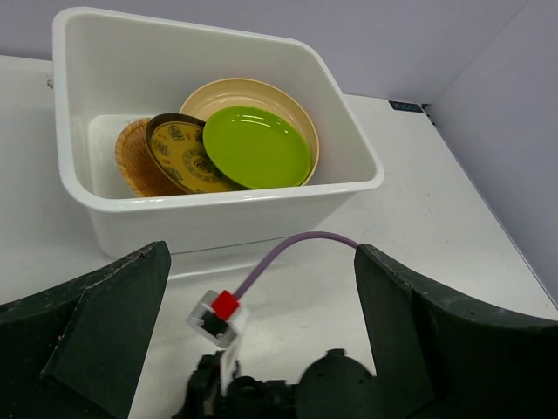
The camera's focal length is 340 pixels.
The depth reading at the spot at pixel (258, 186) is 16.7 inches.
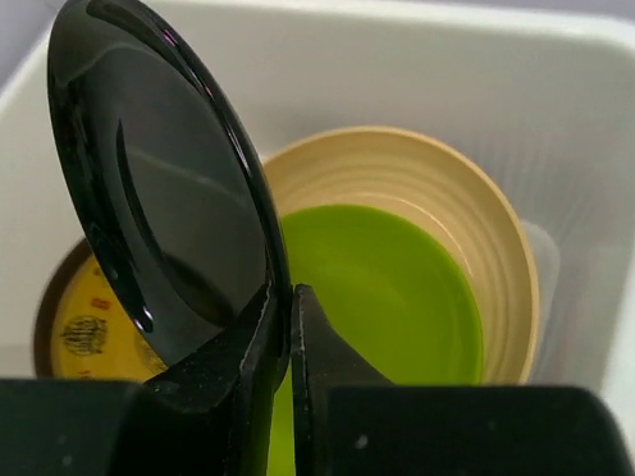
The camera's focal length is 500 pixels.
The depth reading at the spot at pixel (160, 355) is 8.8 inches.
